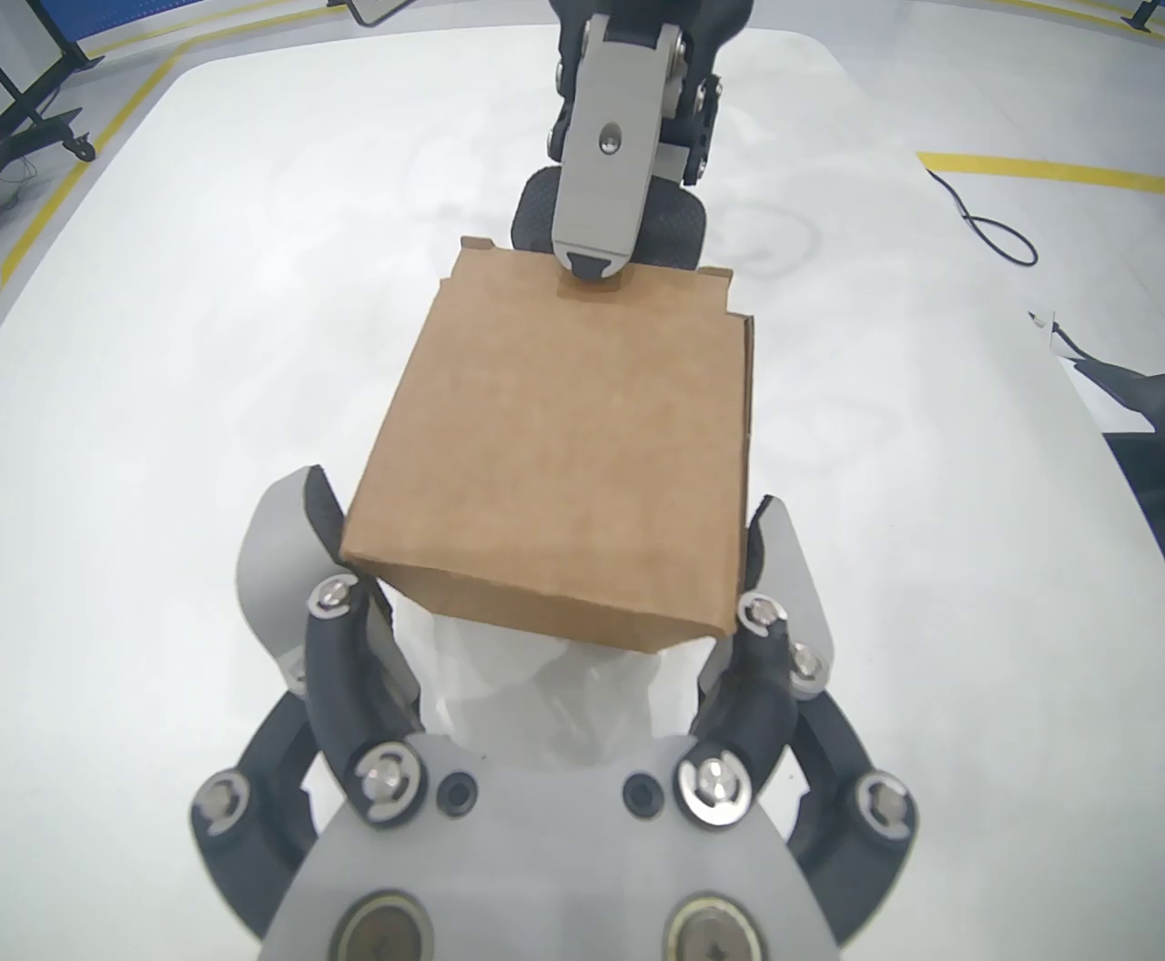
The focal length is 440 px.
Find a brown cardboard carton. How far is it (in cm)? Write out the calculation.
Location: (556, 471)
Edge pixels: (384, 422), (746, 469)
Size in the image = sqrt((746 - 384)^2 + (469 - 422)^2) = 365 px
Actual size ≈ 8.0 cm
Distance = focal length * actual size / size in the image = 440 * 8.0 / 365 = 9.6 cm
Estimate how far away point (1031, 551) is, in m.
0.16
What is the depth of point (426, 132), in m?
0.29
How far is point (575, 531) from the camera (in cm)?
8.4
